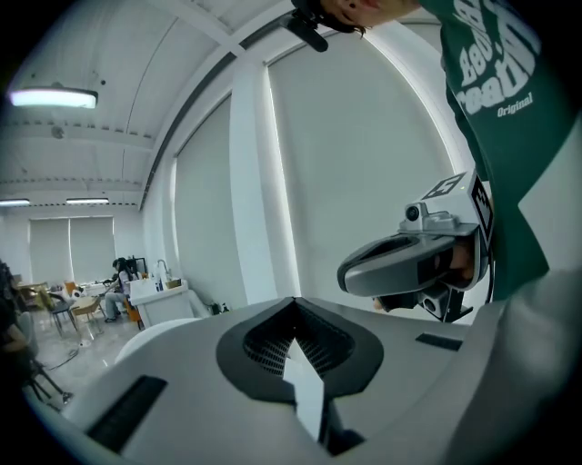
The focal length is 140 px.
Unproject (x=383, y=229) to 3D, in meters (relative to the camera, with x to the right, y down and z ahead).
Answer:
(0.355, -0.010, 0.479)

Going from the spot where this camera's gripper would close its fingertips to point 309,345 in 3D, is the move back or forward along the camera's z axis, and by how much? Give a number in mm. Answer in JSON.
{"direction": "back", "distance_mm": 29}

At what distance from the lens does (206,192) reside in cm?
110.7

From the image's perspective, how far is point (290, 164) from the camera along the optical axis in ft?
2.224

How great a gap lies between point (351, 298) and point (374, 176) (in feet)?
1.717

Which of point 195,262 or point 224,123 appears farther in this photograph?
point 195,262

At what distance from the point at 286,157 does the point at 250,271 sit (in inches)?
24.13

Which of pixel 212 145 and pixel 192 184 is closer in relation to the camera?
pixel 212 145

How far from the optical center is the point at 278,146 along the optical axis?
2.345ft

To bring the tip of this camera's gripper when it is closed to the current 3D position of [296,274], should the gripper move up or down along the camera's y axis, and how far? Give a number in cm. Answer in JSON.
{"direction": "down", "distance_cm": 15.9}

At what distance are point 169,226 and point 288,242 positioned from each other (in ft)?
5.742

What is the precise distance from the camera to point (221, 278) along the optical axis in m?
1.013

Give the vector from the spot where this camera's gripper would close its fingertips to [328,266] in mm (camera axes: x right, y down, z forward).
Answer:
(154, 100, 478)

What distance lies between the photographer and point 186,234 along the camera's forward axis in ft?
4.341

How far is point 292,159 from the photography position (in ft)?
2.210

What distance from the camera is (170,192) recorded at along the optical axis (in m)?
1.473

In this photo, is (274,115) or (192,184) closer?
(274,115)

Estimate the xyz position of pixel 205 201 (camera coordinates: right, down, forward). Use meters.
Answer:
(-0.794, -0.282, 1.120)

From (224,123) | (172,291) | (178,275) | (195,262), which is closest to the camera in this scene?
(172,291)

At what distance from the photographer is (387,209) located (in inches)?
18.49

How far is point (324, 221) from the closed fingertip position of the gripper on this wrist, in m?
0.516

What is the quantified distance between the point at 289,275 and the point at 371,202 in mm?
487

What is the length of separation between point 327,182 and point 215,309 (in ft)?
4.312

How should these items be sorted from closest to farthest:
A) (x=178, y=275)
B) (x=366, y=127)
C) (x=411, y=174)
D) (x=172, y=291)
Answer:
(x=411, y=174) < (x=366, y=127) < (x=172, y=291) < (x=178, y=275)

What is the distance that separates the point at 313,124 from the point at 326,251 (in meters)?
0.653

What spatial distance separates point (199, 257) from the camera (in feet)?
3.867

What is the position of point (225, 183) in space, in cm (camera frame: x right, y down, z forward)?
(-50.8, -37.1, 96.8)
